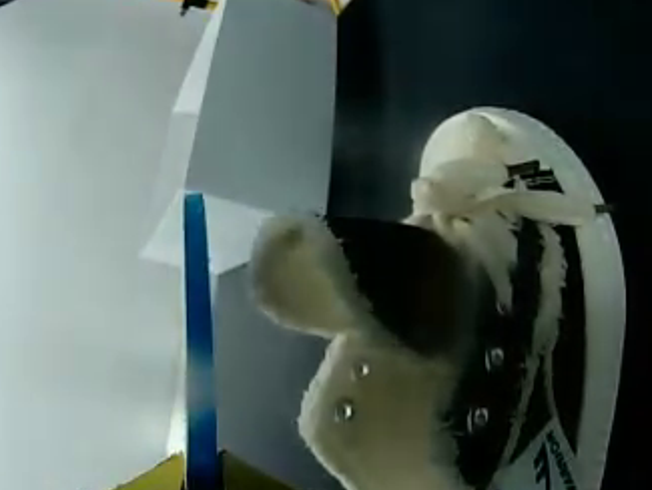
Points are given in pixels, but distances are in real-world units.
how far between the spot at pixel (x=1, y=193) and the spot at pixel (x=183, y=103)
About 101.6 cm, straight-line.
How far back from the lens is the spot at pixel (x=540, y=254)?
13.9 cm or so.
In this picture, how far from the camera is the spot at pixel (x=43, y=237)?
Maybe 124.6 cm.
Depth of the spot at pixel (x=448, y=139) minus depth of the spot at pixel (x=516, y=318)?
6.1 cm more distance.
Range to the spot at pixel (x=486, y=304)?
I'd say 12.3 cm.
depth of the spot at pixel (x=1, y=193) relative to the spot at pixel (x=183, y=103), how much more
by 48.7 cm
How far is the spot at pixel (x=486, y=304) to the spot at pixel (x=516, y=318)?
1.4 cm or so.
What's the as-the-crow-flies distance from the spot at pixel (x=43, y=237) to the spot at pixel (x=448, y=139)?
Close to 147.7 cm.
